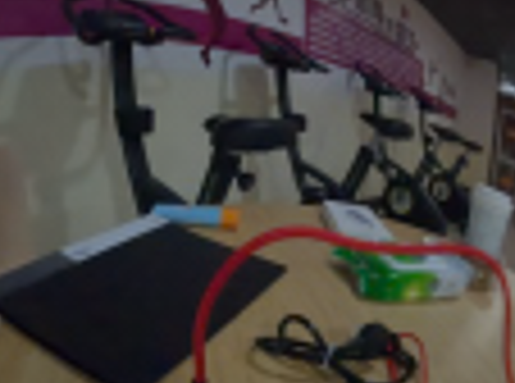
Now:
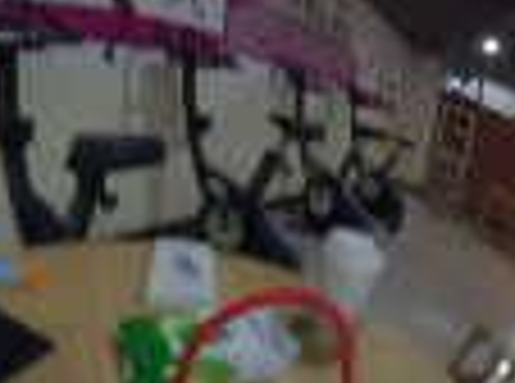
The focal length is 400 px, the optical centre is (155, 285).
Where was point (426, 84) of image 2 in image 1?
[483, 88]
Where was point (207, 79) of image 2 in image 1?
[297, 81]
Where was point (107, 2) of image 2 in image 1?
[199, 5]
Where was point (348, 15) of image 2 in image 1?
[410, 22]
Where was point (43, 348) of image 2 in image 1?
[279, 271]
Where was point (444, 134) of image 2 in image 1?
[503, 139]
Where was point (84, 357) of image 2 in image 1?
[314, 277]
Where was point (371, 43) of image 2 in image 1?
[431, 48]
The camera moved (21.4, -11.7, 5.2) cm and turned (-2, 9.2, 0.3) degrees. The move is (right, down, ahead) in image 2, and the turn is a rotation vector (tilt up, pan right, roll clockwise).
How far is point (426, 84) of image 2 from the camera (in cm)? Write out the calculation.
Match in image 1: (483, 88)
Lens distortion: too large to triangulate
Depth by eye ≈ 523.2 cm
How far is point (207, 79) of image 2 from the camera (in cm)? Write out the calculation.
Match in image 1: (297, 81)
Lens distortion: too large to triangulate
Depth by eye ≈ 244.0 cm
